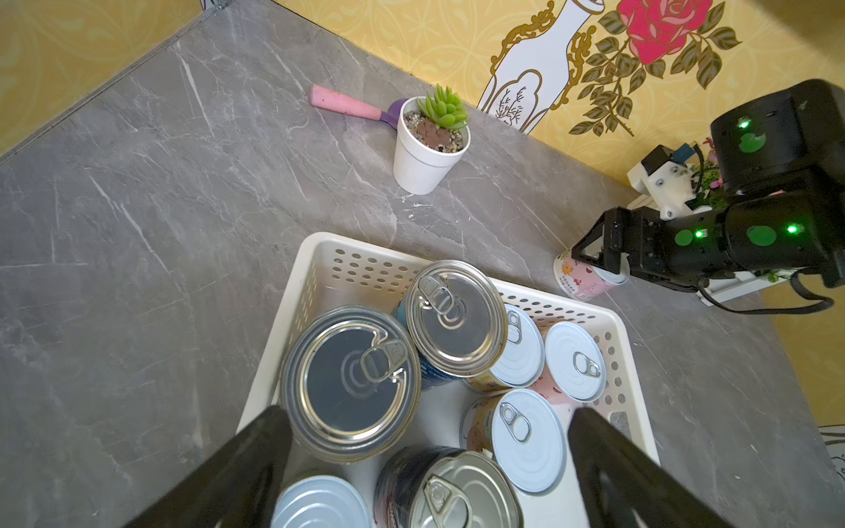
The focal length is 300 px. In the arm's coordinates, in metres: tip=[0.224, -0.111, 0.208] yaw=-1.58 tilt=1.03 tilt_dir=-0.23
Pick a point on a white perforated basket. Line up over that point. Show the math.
White perforated basket: at (366, 269)
Where the gripper would land: (369, 430)
Offset right in the image ≈ -0.004 m
Offset up in the image ≈ 0.128 m
Image right, in the arm's axes = (cos(yaw), sin(yaw)) = (cos(-1.58), sin(-1.58)) = (-0.009, -1.000)
Image up, in the arm's axes = (-sin(yaw), cos(yaw)) = (1.000, -0.009)
Move = offset right × image right + offset up × image up = -0.004 × (-0.009, -1.000) + 0.128 × (1.000, -0.009) = (0.128, 0.003) m
Goal = tip + move = (0.224, -0.111) + (0.128, 0.003) = (0.352, -0.108) m
Distance to move = √(0.128² + 0.003²) = 0.128 m
Lined up already (within 0.02 m)? 0.128 ≥ 0.02, so no
